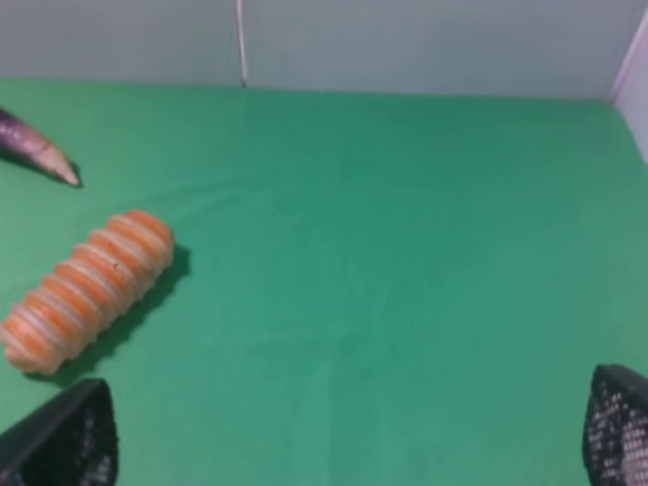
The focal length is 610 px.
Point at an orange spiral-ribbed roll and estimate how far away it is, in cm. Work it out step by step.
Position in the image: (108, 272)
Edge pixels: (60, 263), (112, 319)
Span in pixels = sqrt((112 - 60)^2 + (319 - 263)^2) = 76 px
Actual span: about 5.5 cm
Distance = focal length * actual span / span in pixels = 610 * 5.5 / 76 = 44.1 cm
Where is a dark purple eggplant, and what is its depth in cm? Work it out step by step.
Position in the image: (21, 141)
Edge pixels: (30, 162), (44, 137)
Span in pixels = sqrt((44 - 30)^2 + (162 - 137)^2) = 29 px
Actual span: about 2.7 cm
Distance = focal length * actual span / span in pixels = 610 * 2.7 / 29 = 56.8 cm
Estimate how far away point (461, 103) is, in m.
0.690
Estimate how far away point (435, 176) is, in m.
0.605
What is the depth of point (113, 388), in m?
0.429
